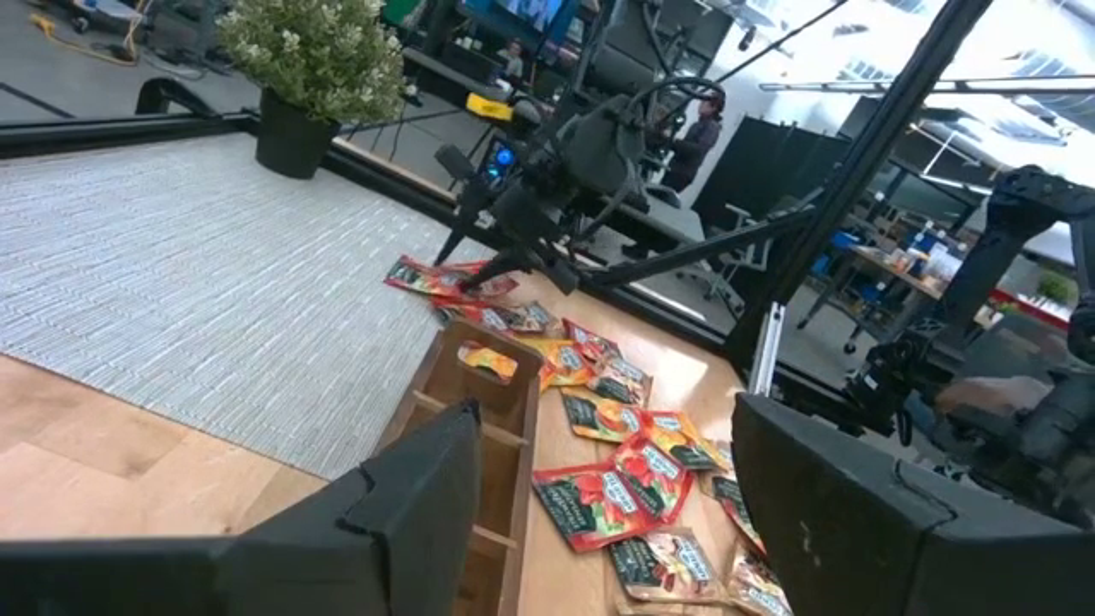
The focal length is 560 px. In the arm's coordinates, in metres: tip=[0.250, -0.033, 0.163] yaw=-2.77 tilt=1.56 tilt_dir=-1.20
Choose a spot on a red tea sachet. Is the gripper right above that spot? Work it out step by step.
Red tea sachet: at (599, 515)
Spot straight below the gripper: below the picture
Error right in the picture ~ 0.104 m
Error up in the picture ~ 0.192 m
Picture right, in the arm's axes = (cos(yaw), sin(yaw)) = (cos(-2.77), sin(-2.77)) = (-0.932, -0.363)
Picture up, in the arm's axes = (-sin(yaw), cos(yaw)) = (0.363, -0.932)
Move = error right * picture right + error up * picture up = 0.104 * (-0.932, -0.363) + 0.192 * (0.363, -0.932) = (-0.027, -0.217) m
New position = tip + move = (0.250, -0.033) + (-0.027, -0.217) = (0.223, -0.250) m
Distance to move = sqrt((-0.027)**2 + (-0.217)**2) = 0.219 m
Lined up (within 0.02 m)? 0.219 >= 0.02, so no
